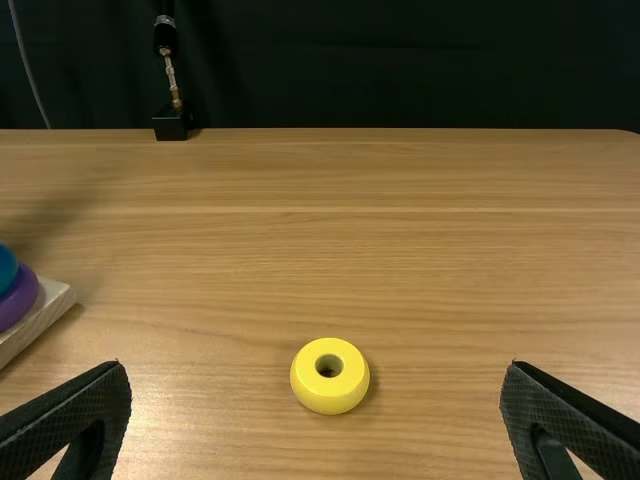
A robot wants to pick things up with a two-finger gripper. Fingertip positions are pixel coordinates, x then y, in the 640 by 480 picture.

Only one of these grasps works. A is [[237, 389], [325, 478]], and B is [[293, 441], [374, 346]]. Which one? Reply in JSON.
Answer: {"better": "B", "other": "misses"}

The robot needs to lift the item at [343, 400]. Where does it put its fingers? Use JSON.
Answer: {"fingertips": [[274, 381], [385, 386]]}

